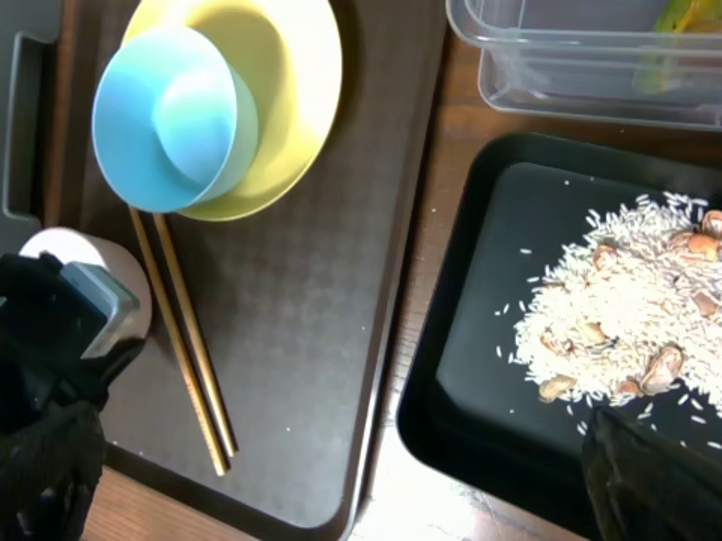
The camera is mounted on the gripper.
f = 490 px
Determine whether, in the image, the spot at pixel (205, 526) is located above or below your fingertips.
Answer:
Below
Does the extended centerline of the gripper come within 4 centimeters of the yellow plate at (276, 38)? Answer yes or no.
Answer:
No
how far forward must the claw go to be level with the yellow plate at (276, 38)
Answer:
Around 29.1 centimeters
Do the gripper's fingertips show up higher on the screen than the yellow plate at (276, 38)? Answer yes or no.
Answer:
No
